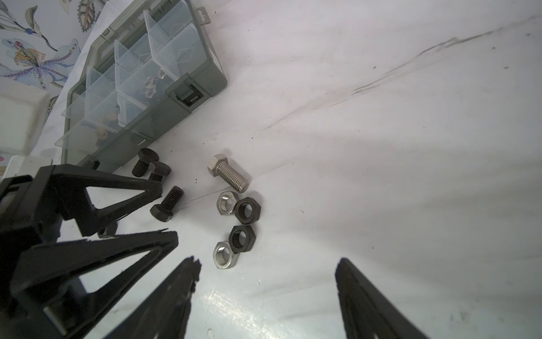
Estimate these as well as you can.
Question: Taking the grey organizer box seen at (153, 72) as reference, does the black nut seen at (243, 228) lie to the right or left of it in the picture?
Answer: right

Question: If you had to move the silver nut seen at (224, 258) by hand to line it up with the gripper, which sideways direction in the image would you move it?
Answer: right

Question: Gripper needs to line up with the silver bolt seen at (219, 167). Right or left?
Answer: left

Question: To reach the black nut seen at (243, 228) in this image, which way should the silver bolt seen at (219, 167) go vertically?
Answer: down

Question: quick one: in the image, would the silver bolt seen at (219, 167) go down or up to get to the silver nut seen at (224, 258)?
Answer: down

